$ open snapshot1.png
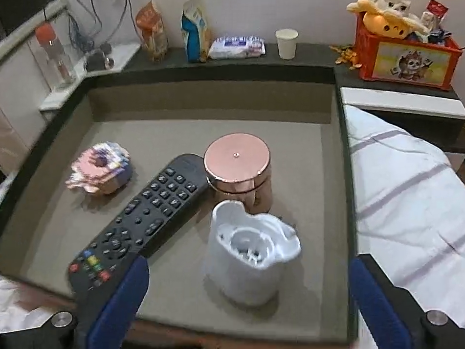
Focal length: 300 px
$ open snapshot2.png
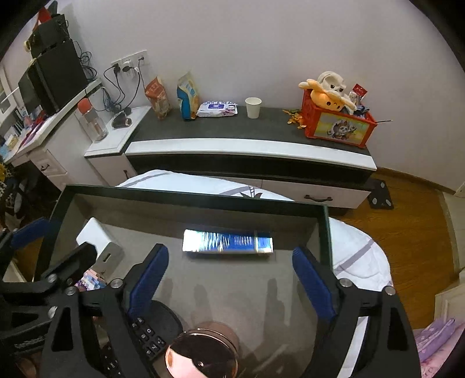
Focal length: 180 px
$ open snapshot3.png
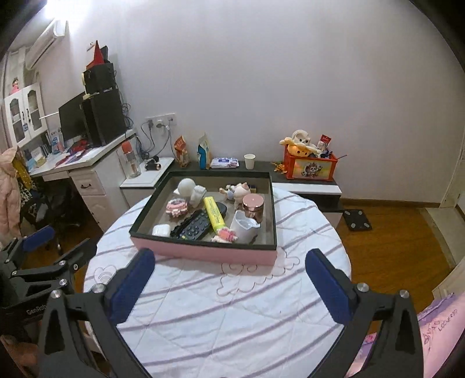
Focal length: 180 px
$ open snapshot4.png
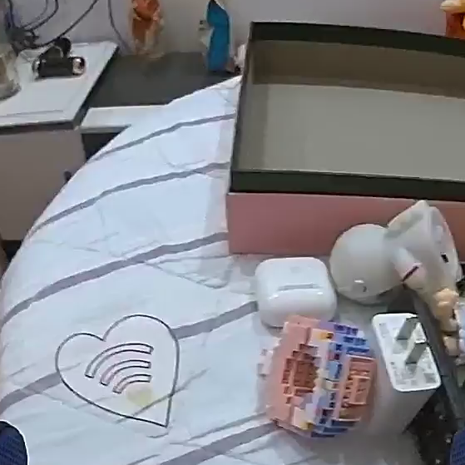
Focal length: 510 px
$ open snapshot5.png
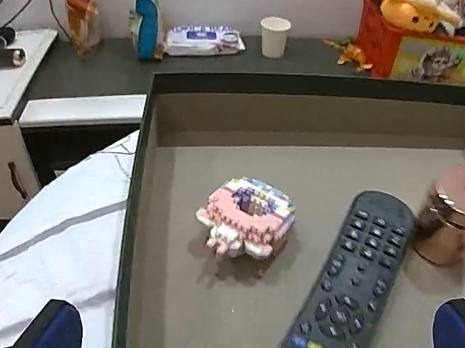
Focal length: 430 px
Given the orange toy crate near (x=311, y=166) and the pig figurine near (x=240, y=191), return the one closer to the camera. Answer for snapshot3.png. the pig figurine
